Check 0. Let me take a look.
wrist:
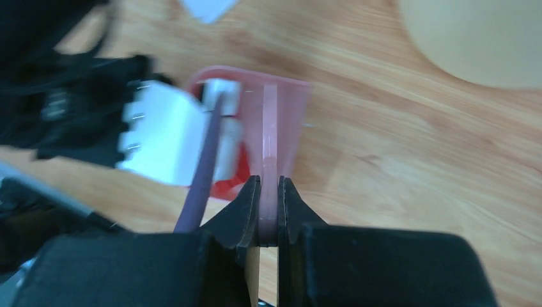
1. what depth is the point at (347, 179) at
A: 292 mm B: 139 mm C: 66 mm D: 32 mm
A
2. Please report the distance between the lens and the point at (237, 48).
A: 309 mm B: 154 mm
A
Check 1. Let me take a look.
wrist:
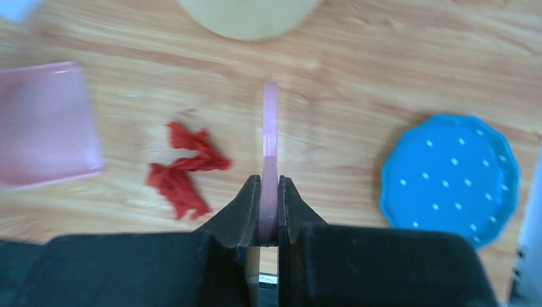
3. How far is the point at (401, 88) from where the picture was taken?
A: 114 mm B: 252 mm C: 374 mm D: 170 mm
C
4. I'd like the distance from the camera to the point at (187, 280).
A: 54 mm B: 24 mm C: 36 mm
C
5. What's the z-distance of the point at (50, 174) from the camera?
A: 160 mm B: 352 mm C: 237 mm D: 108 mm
B
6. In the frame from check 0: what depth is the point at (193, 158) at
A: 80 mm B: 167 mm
B
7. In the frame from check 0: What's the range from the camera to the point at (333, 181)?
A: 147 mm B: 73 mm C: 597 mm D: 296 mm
D
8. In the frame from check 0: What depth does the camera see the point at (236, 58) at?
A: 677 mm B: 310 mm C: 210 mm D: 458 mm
B
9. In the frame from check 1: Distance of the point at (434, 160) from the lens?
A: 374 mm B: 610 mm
A
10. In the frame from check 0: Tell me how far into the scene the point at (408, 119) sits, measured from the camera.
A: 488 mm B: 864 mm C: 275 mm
C
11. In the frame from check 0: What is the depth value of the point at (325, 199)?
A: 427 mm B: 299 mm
B
